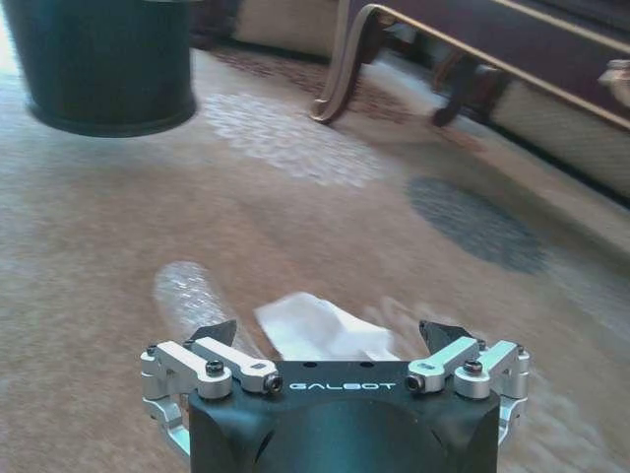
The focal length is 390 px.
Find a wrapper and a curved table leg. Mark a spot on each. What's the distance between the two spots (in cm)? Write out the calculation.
Wrapper: pixel (320, 330), depth ≈ 44.5 cm
Curved table leg: pixel (345, 69), depth ≈ 99.2 cm
Offset across the image ≈ 55.0 cm
Depth offset = 99.2 - 44.5 = 54.7 cm
Distance = √(offset across the image² + depth offset²) = √(55.0² + 54.7²) = 77.6 cm
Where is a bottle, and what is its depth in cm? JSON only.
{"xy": [192, 297], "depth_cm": 38.4}
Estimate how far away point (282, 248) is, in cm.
57.6
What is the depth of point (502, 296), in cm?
69.4
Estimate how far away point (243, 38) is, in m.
1.327
